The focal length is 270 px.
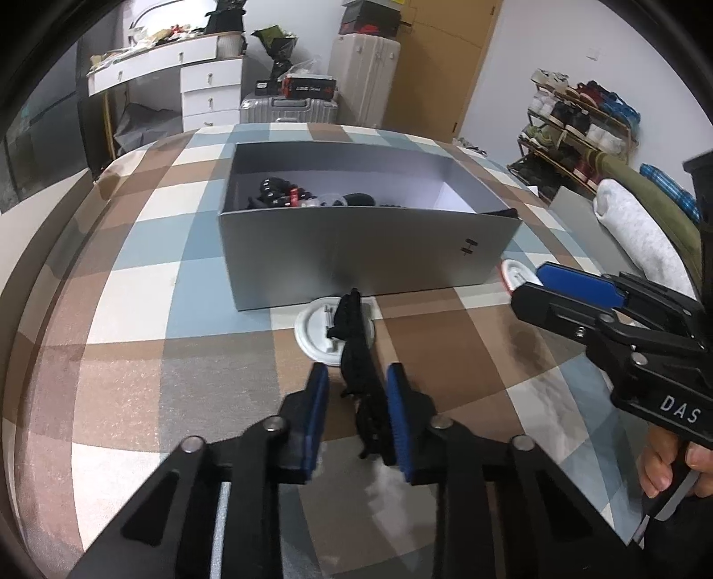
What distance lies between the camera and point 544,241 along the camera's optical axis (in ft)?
0.980

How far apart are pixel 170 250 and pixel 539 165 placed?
1865mm

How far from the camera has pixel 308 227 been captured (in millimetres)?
119

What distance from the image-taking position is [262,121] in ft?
3.410

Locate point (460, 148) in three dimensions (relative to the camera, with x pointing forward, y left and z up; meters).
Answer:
(0.506, -0.231, 0.345)

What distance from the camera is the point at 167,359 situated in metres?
0.120

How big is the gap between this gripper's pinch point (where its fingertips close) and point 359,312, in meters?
0.034

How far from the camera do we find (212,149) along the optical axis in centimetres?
29.4

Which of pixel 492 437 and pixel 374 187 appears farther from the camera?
pixel 374 187

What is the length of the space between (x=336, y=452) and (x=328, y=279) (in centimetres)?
8.9

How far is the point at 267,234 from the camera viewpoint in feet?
0.376

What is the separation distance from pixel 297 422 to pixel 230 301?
100mm

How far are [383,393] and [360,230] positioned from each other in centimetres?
7.8

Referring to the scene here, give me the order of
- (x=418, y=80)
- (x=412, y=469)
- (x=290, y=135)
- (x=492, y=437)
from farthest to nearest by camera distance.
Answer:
1. (x=418, y=80)
2. (x=290, y=135)
3. (x=492, y=437)
4. (x=412, y=469)

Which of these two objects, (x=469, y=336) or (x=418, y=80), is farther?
(x=418, y=80)

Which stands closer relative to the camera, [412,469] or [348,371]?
[412,469]

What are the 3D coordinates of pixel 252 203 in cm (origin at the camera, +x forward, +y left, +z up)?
(13.4, 5.7, 5.5)

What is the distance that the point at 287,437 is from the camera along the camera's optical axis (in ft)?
0.241

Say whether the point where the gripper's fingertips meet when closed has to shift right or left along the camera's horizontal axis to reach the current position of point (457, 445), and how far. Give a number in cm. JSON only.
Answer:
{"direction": "right", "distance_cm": 2.9}

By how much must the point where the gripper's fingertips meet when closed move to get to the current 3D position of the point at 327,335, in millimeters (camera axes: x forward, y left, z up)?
(9, 15, 19)

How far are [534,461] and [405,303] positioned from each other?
0.131 meters

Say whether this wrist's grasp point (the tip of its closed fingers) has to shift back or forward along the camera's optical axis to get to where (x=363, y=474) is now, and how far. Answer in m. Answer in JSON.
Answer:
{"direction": "back", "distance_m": 0.024}

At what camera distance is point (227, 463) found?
0.207 feet

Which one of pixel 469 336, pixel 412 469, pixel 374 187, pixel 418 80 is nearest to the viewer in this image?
pixel 412 469

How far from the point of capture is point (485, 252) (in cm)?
17.4

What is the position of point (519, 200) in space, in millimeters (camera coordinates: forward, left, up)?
(377, -273, 175)

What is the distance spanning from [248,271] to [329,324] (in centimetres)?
5.2
